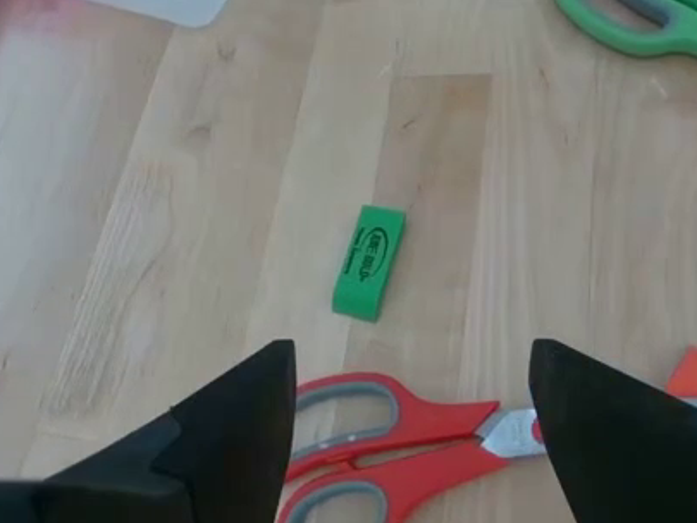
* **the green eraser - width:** 2 centimeters
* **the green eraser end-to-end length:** 5 centimeters
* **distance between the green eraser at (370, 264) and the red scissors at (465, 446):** 8 centimeters
